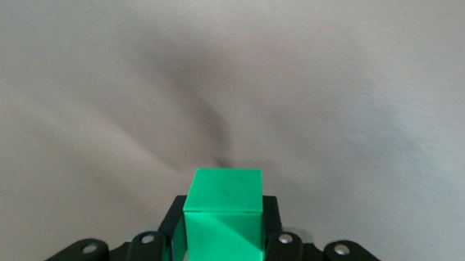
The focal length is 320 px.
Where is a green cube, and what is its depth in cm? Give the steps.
Position in the image: (224, 224)
Edges: (184, 220), (262, 220)
Size in pixels = 262 - 184 = 78 px
Physical size ≈ 3.3 cm
Depth = focal length * physical size / size in pixels = 320 * 3.3 / 78 = 13.5 cm
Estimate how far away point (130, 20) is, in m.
0.18
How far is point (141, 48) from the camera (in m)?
0.18
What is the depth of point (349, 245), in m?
0.11
